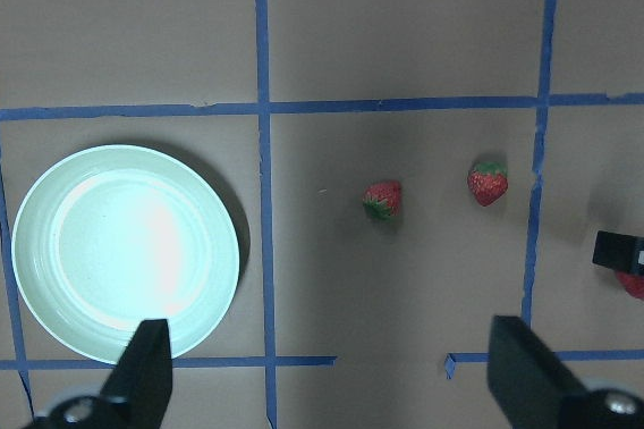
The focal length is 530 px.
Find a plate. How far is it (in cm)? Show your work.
Pixel: (124, 237)
Endpoints: (14, 263), (237, 241)
Size in the image = √((237 − 14)² + (263 − 241)²) = 224 px
True size ≈ 19.5 cm
Depth = focal length × true size ÷ size in the image = 530 × 19.5 ÷ 224 = 46.1 cm
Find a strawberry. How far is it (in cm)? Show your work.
Pixel: (486, 178)
Endpoints: (475, 165), (499, 196)
Size in the image = √((499 − 475)² + (196 − 165)²) = 39 px
True size ≈ 3.3 cm
Depth = focal length × true size ÷ size in the image = 530 × 3.3 ÷ 39 = 44.8 cm
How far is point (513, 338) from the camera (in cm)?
13.1
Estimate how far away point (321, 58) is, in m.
0.445
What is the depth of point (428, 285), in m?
0.485
